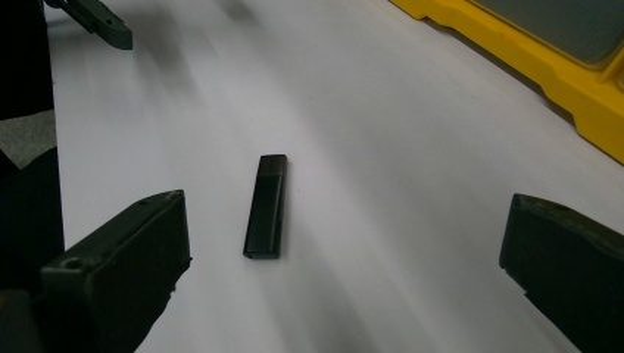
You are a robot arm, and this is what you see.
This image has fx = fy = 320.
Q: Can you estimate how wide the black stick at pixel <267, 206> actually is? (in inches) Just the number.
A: 0.6
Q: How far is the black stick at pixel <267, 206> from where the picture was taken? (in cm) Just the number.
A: 16.8
